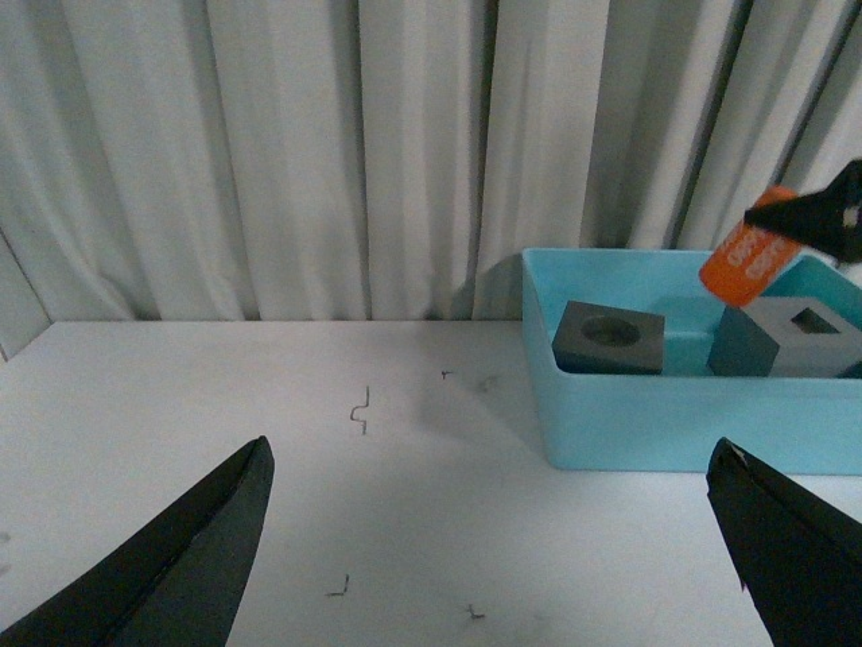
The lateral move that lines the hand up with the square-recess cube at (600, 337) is 14 centimetres to the right.
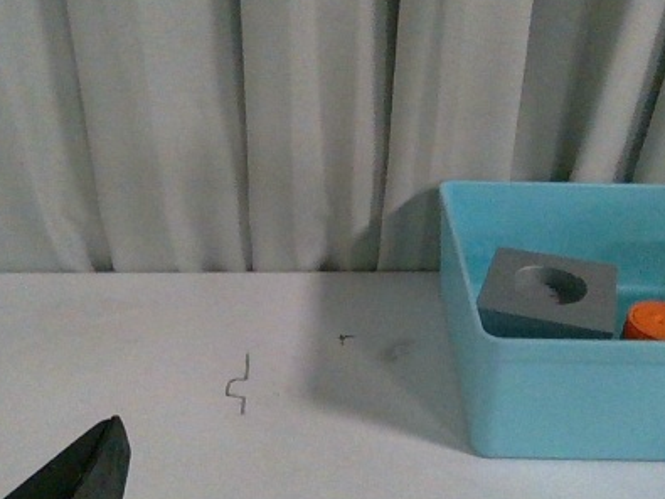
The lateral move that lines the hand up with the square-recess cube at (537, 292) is 14 centimetres to the right.
